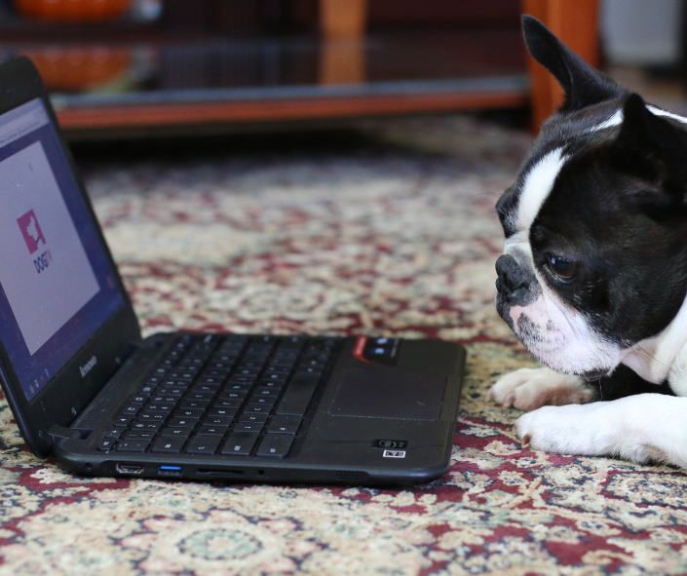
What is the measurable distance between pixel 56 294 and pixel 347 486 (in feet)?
1.28

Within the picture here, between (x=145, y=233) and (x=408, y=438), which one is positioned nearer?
(x=408, y=438)

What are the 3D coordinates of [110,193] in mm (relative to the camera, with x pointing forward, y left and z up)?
(2193, 608, 247)

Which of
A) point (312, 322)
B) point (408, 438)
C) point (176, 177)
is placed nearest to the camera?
point (408, 438)

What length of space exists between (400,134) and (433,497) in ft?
7.95

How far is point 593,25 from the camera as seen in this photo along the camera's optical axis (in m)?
2.06

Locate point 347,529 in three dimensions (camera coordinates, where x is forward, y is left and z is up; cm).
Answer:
(74, 0, -21)

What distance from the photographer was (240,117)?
2.22 metres

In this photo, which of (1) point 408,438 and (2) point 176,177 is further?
(2) point 176,177

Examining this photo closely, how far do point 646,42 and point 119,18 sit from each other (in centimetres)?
289

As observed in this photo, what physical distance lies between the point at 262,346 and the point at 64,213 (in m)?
0.29

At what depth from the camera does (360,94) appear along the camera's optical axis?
7.54ft

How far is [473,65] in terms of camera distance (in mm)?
2676

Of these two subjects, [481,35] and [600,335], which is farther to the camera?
[481,35]

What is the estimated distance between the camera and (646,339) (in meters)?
0.91

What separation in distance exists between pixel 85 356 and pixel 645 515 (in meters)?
0.61

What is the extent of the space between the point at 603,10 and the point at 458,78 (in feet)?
8.75

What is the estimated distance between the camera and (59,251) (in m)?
0.96

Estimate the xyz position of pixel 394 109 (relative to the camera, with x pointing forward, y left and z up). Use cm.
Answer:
(230, -14, 49)

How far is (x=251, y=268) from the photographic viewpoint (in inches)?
64.6

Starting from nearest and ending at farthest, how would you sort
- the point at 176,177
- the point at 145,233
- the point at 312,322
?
the point at 312,322 → the point at 145,233 → the point at 176,177

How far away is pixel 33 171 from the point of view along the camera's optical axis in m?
0.95

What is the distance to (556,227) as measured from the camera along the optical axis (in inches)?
34.9
